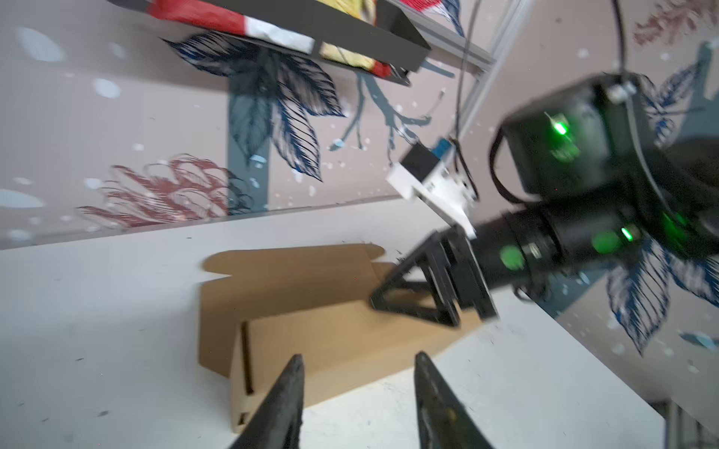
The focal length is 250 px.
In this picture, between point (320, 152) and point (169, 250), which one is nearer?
point (169, 250)

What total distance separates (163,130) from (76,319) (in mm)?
271

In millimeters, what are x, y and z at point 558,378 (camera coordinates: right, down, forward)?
(379, 282, 477)

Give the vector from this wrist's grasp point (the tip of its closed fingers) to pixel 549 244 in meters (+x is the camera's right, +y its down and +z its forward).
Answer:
(0.146, -0.033, 0.097)

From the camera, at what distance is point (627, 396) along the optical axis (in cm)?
49.9

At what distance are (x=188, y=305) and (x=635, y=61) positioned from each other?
921 millimetres

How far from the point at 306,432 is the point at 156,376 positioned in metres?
0.183

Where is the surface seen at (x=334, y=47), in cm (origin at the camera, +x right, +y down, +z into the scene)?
(-3.0, -20.6, 32.5)

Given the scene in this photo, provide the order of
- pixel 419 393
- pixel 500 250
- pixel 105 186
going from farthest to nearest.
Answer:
pixel 105 186 > pixel 500 250 > pixel 419 393

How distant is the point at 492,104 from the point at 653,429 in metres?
0.732

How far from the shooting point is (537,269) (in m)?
0.195

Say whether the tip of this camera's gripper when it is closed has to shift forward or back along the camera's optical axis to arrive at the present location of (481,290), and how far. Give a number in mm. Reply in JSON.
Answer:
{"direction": "forward", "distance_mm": 93}

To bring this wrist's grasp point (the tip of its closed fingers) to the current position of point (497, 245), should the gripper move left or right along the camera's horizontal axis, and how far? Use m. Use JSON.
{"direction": "right", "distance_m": 0.114}

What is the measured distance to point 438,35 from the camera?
539 mm

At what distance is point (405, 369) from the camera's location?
0.388m

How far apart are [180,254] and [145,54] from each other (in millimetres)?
277

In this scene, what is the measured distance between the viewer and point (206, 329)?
346 mm

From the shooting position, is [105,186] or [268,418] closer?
[268,418]

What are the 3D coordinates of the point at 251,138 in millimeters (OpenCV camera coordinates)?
(-209, -148, 498)

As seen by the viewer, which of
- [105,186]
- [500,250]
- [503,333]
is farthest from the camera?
[503,333]

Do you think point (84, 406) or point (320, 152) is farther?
point (320, 152)

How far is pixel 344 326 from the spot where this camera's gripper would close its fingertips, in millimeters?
138

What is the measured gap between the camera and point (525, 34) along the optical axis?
64.7 centimetres

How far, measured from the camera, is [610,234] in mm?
176

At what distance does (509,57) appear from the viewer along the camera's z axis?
683 millimetres

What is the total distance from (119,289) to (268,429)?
1.391 feet

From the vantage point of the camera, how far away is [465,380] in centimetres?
41.2
